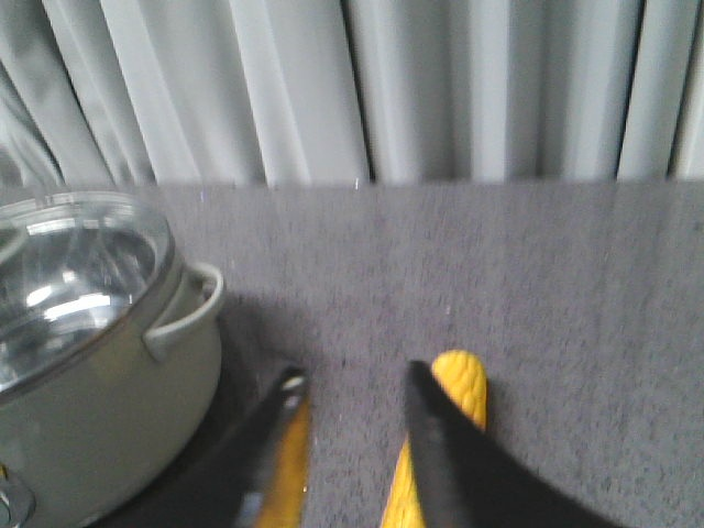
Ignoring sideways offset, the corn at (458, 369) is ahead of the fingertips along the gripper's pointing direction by 9 inches.
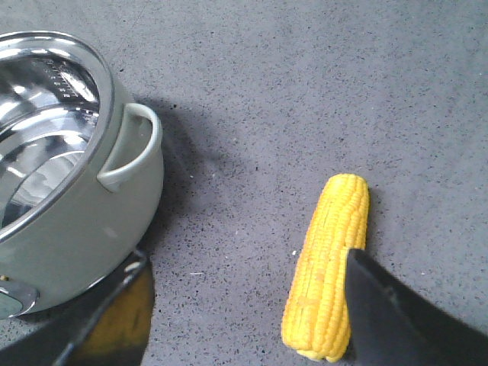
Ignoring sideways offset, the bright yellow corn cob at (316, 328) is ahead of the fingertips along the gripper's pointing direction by 5 inches.
